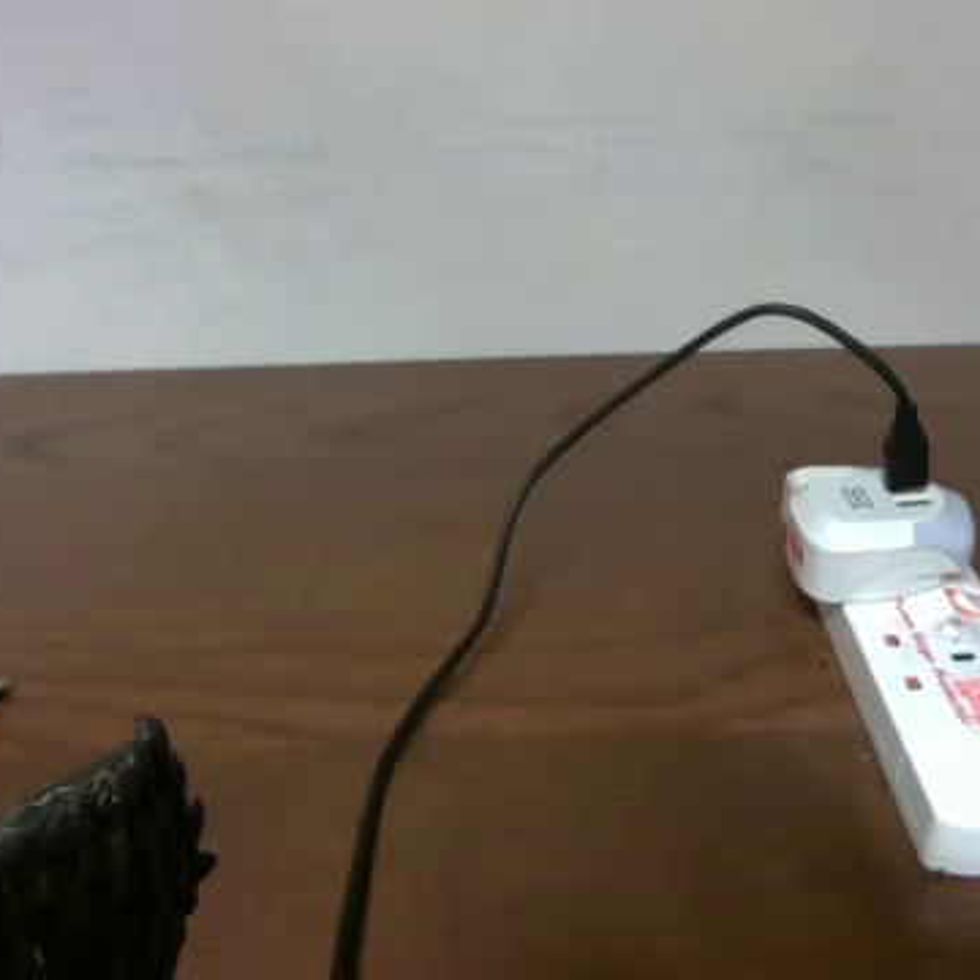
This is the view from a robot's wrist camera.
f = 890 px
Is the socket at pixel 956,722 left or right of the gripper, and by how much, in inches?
Right 4.5 in.
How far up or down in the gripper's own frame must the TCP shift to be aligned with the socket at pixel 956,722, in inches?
Down 4.7 in.
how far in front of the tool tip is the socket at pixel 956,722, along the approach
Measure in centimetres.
16.0 cm.
